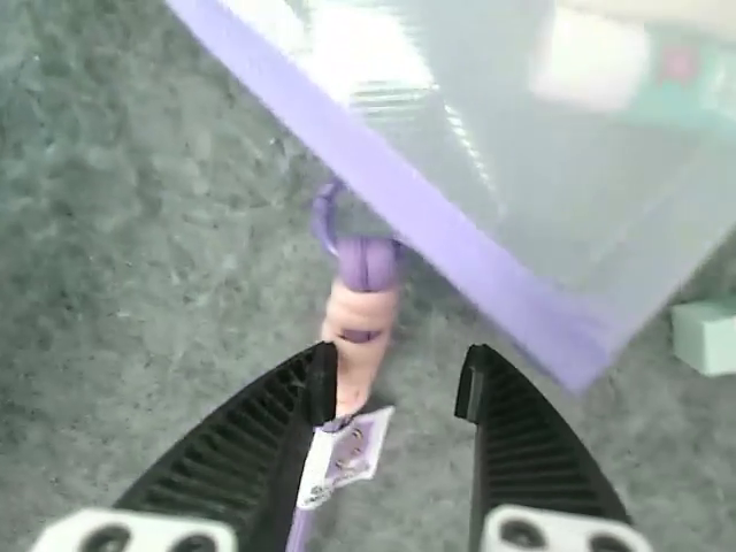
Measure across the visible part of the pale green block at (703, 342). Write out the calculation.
True span ≈ 2.1 cm
Endpoints: (703, 301), (703, 374)
Span in the image = 374 − 301 = 73 px
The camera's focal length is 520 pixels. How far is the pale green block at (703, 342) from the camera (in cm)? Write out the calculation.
Depth = focal length × true span ÷ span in the image = 520 × 2.1 ÷ 73 = 15.0 cm
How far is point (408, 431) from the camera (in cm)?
16.7
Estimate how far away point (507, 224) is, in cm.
14.8
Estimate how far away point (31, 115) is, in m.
0.14
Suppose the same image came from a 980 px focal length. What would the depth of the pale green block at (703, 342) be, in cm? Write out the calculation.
Depth = focal length × true span ÷ span in the image = 980 × 2.1 ÷ 73 = 28.2 cm
